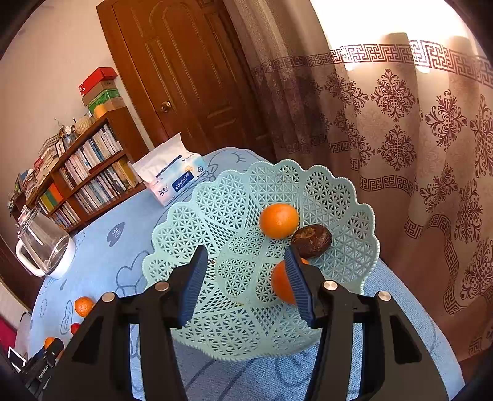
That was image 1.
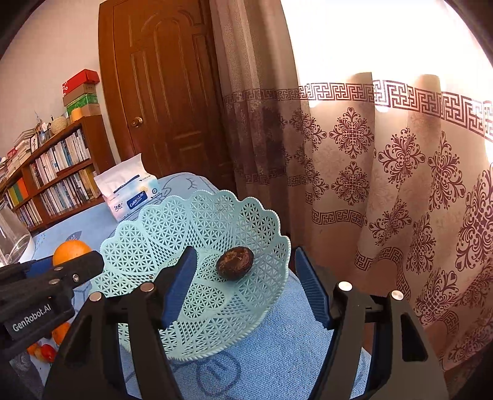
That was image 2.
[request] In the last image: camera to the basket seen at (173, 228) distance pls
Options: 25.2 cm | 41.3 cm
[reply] 25.2 cm
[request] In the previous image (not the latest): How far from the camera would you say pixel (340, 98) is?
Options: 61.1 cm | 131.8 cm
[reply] 61.1 cm
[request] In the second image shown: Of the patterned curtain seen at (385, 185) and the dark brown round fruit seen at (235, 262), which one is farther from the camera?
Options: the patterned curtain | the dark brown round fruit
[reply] the patterned curtain
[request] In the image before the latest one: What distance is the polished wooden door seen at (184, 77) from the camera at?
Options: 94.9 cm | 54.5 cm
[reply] 94.9 cm
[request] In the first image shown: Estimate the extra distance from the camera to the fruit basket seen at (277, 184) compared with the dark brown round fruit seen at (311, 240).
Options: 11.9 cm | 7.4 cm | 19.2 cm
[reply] 7.4 cm
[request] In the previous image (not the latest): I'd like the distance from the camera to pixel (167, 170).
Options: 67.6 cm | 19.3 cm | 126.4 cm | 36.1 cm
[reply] 36.1 cm
